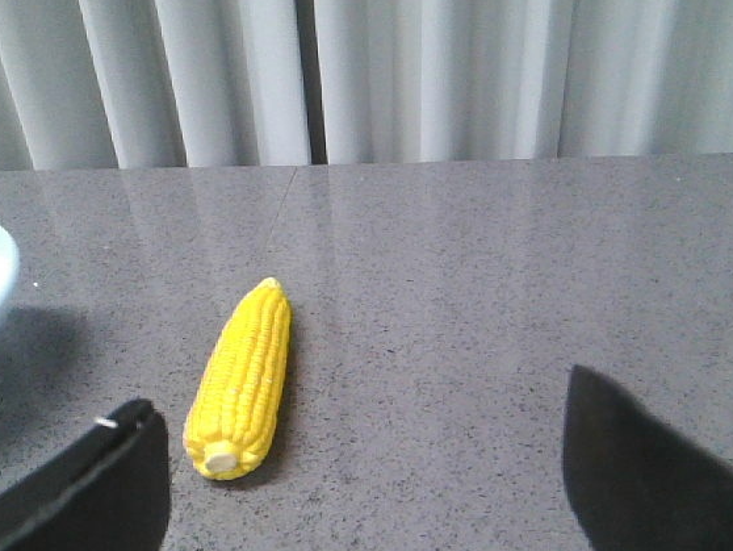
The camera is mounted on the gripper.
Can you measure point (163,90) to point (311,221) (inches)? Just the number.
11.2
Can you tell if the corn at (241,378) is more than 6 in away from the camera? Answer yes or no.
Yes.
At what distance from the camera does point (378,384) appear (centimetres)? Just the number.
43.6
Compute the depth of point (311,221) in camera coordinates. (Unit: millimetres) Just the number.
650
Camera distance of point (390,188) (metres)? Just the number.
0.707
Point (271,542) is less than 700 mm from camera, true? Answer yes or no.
Yes.
